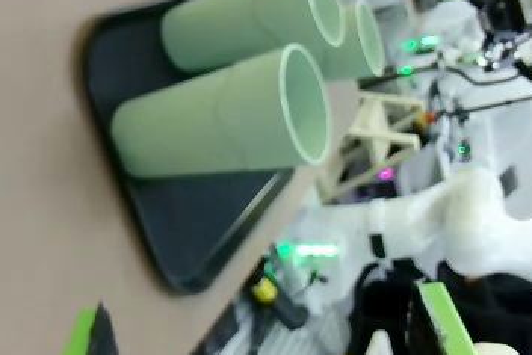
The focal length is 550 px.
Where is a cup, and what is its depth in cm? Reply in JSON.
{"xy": [254, 115], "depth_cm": 36.7}
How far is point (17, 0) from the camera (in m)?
0.383
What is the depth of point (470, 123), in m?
2.614
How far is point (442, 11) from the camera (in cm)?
283.1
